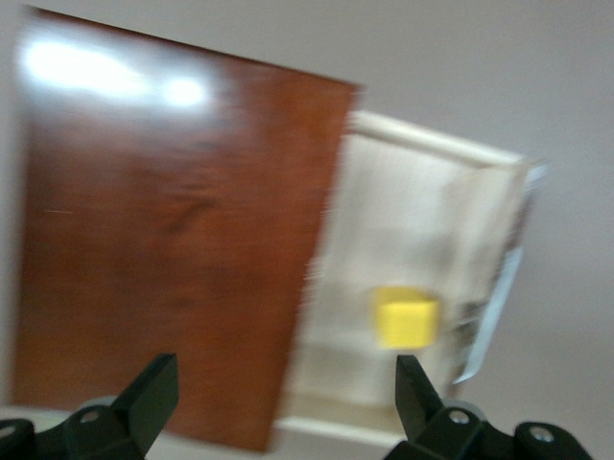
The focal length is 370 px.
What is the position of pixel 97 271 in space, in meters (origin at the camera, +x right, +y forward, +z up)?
(-0.182, 0.317, -0.032)

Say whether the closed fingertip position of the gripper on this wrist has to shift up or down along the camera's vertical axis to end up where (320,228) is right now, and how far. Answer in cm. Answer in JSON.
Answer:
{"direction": "up", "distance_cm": 6.7}

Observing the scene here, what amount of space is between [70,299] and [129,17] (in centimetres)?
37.2

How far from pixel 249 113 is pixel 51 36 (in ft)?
0.528

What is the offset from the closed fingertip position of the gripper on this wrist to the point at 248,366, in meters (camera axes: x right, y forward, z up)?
(-0.044, 0.168, -0.057)

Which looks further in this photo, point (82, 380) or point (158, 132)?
point (82, 380)

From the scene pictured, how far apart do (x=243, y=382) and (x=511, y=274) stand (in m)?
0.409

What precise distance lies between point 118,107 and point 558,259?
57.5 cm

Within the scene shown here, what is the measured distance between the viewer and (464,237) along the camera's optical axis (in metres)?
0.522

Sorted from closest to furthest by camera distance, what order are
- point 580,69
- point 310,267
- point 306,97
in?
point 306,97 < point 310,267 < point 580,69

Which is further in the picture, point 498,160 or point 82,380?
point 498,160

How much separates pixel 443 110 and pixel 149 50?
1.204ft

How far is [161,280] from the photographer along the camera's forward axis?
12.51 inches

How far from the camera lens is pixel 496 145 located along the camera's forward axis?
0.500 metres

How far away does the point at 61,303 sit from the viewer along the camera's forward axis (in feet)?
1.058

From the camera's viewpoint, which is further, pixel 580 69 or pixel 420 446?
pixel 580 69

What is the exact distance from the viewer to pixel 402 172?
1.663ft

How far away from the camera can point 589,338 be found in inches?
21.62

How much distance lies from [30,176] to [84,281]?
96mm

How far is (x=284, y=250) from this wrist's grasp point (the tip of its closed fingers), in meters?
0.155

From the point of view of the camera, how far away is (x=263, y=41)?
479 mm

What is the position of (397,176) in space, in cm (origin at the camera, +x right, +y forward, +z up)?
(12.0, 50.8, 7.8)

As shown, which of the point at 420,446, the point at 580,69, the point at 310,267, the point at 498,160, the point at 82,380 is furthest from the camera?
the point at 580,69

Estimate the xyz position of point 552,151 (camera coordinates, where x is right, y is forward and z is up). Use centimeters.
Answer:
(32.9, 50.1, 11.2)

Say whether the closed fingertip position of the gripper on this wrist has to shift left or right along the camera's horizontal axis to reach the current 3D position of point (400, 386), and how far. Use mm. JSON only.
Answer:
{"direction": "right", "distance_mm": 46}

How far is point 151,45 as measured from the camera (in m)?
0.284

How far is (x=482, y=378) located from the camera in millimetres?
562
